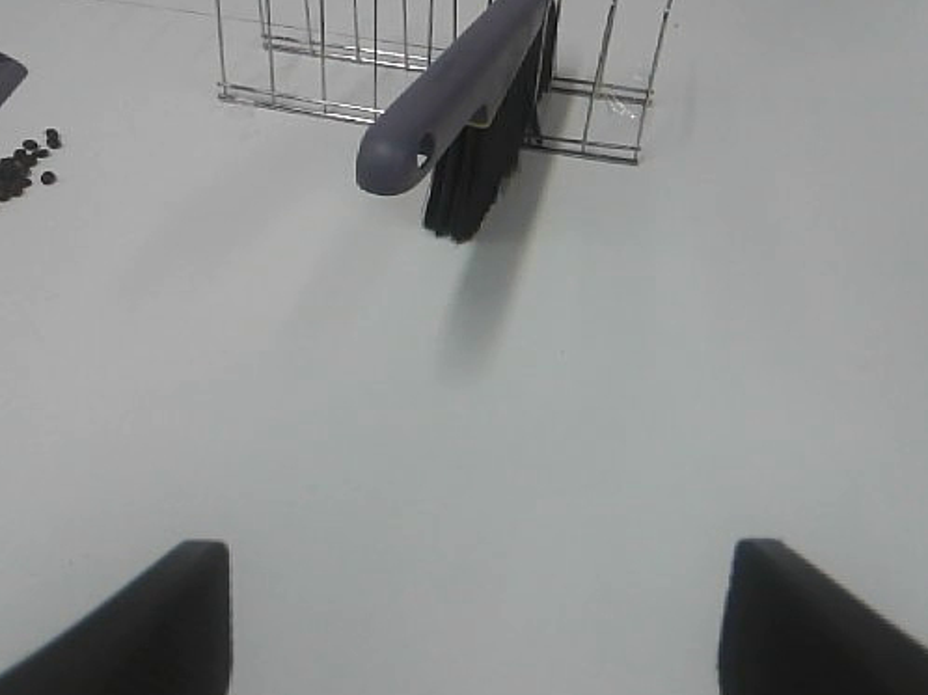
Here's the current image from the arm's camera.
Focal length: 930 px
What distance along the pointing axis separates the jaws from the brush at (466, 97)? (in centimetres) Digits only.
37.1
